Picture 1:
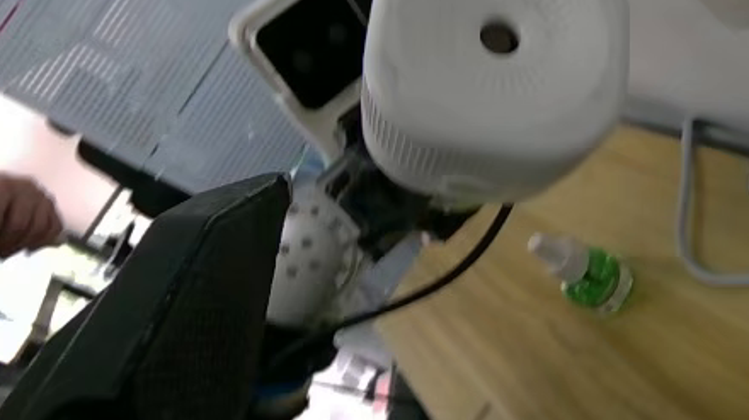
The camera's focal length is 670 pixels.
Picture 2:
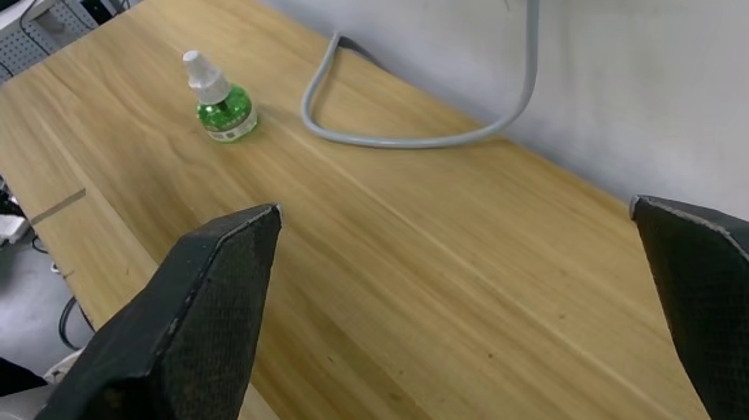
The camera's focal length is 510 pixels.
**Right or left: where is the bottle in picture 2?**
left

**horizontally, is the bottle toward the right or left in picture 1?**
right

